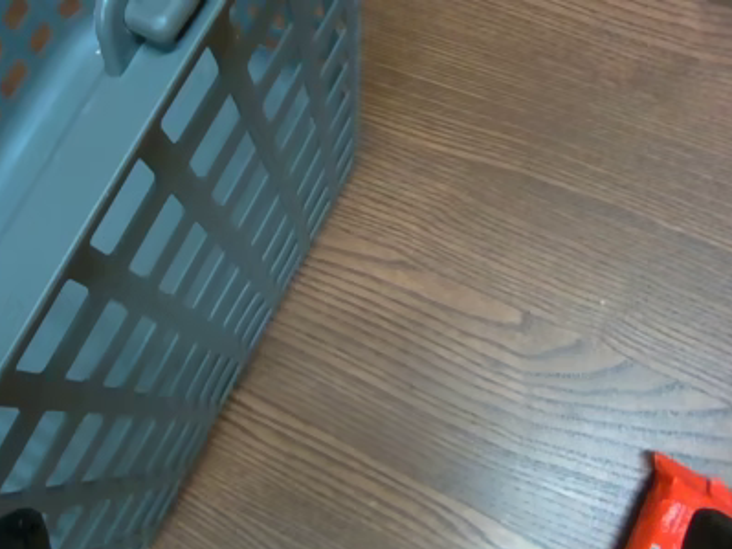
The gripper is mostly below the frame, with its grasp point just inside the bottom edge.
To be level with the grey basket @ 57,166, the gripper must still advance 0.050 m.
Relative to my fingers, the grey basket @ 57,166 is on my left.
For the jaws to point directly at the grey basket @ 57,166, the camera frame direction is up.
